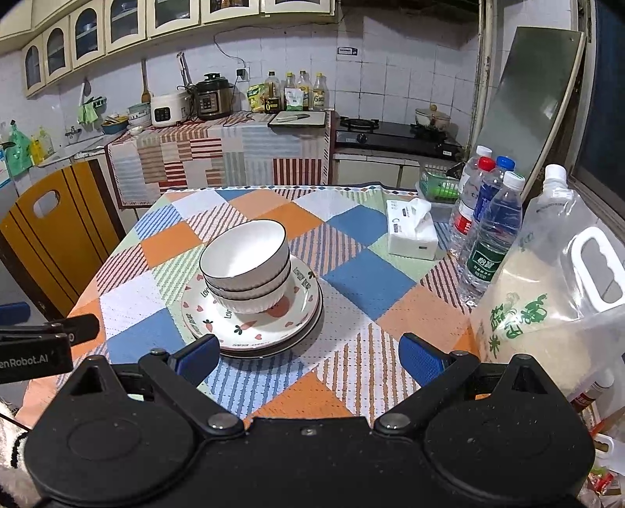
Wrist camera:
> Which has the larger depth value, the spot at (x=425, y=186) or the spot at (x=445, y=69)?
The spot at (x=445, y=69) is further away.
> In terms of distance to the camera, which is greater: the spot at (x=443, y=51) or the spot at (x=105, y=172)?
The spot at (x=105, y=172), by depth.
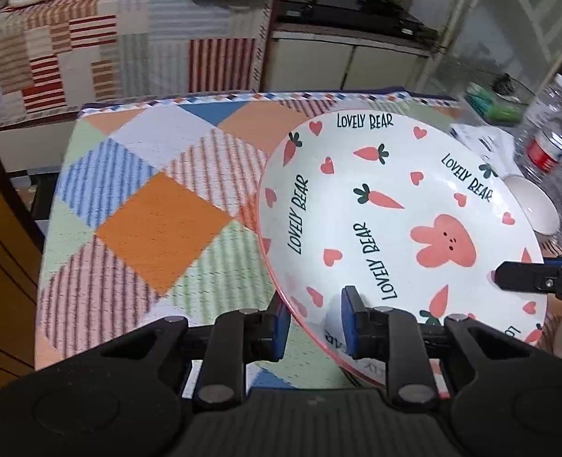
> Which has the larger depth value, the spot at (x=333, y=146) or the spot at (x=173, y=355)?
The spot at (x=333, y=146) is further away.
> In terms of distance to the camera, which is greater: the spot at (x=404, y=125) or the spot at (x=124, y=123)?
The spot at (x=124, y=123), by depth.
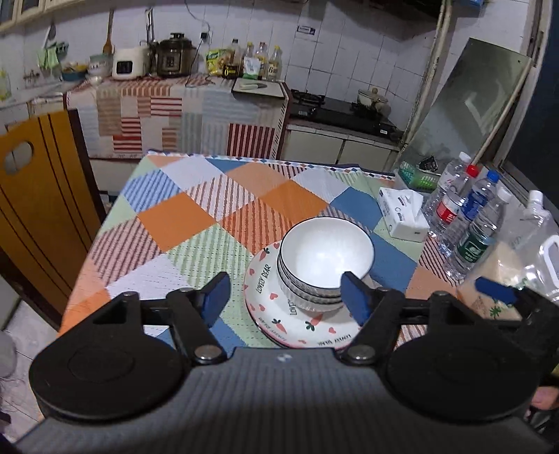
> Which has the larger depth value, the spot at (x=360, y=222) or the spot at (x=405, y=140)?
The spot at (x=405, y=140) is further away.
> In terms of distance to the camera, which is greater: the spot at (x=176, y=19) or the spot at (x=303, y=324)?
The spot at (x=176, y=19), by depth.
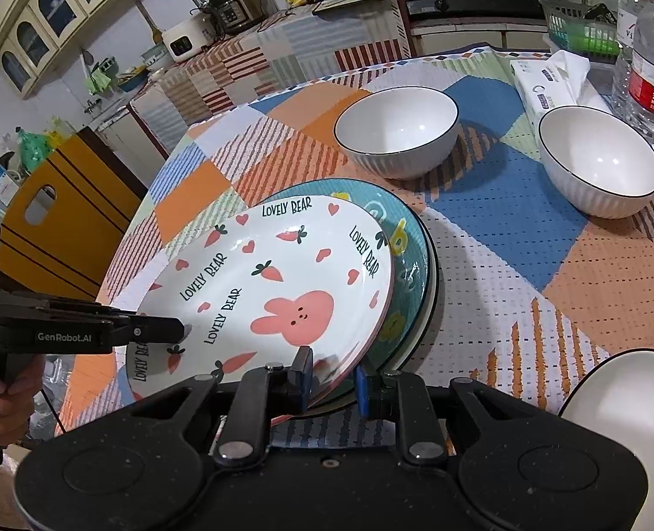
> Which has the larger depth value, the spot at (x=503, y=273) or the spot at (x=231, y=97)?
The spot at (x=231, y=97) is further away.
> In terms of distance to the camera, which is greater: the spot at (x=519, y=308) or the spot at (x=469, y=241)?
The spot at (x=469, y=241), by depth.
